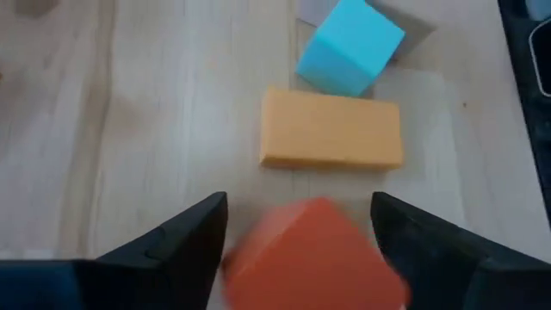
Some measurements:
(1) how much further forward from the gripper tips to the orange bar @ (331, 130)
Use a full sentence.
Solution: The fingertips would draw level with the orange bar @ (331, 130) after a forward move of 14 millimeters.
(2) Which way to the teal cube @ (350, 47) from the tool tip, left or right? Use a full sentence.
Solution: With the gripper as reference, the teal cube @ (350, 47) sits to the right.
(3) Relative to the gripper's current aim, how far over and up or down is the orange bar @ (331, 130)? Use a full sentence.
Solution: Aiming the tool tip at the orange bar @ (331, 130) without moving forward requires 12 millimeters right and 27 millimeters up.
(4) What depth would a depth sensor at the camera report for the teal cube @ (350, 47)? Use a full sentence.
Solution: Seen from the camera, the teal cube @ (350, 47) lies at a depth of 106 millimeters.
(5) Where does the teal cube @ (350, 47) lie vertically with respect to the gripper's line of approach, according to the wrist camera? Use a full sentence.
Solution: In the wrist camera image, the vertical offset of the teal cube @ (350, 47) from the gripper's pointing line is 58 millimeters up.
